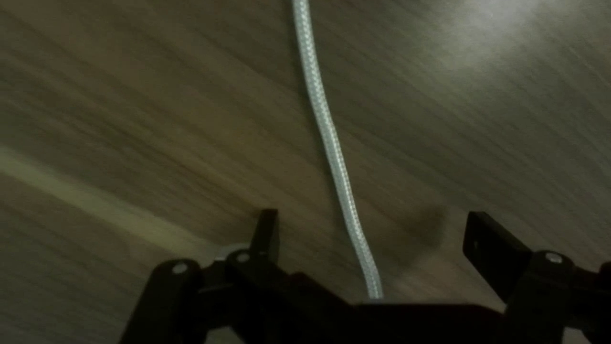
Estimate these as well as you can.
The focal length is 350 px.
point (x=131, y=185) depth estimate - 14.7 cm
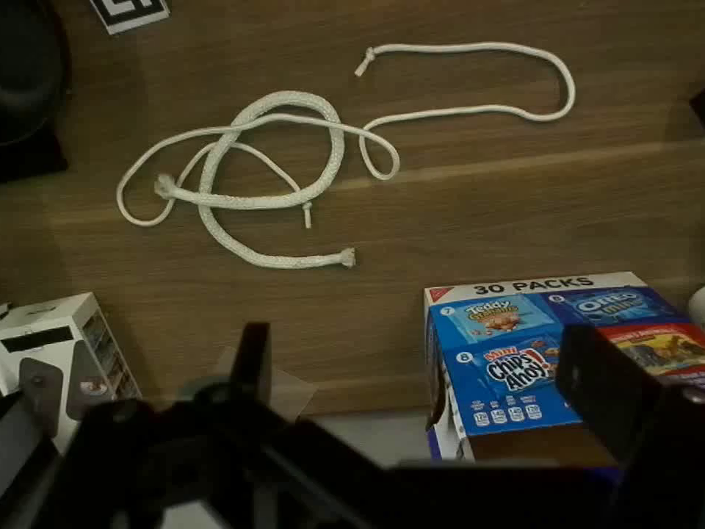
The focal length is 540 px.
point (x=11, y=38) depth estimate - 51.4 cm
